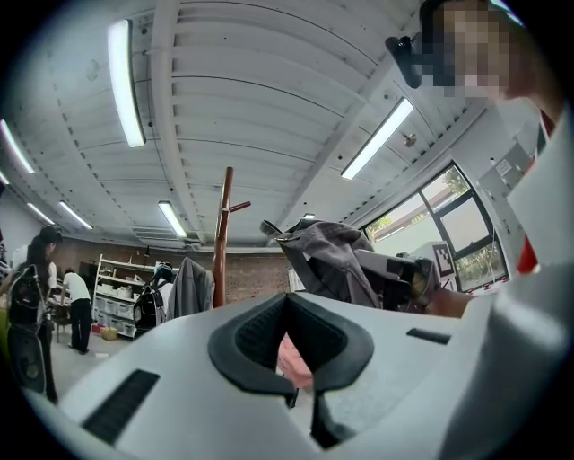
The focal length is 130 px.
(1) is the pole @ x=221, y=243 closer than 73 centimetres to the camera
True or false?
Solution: True
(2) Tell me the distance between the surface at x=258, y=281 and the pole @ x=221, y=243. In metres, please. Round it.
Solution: 3.65 metres
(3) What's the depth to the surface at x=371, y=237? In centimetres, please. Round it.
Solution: 320 centimetres
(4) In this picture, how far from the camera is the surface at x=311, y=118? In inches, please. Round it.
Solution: 48 inches
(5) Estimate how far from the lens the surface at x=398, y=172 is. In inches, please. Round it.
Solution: 80 inches
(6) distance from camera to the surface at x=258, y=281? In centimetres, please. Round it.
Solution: 364 centimetres
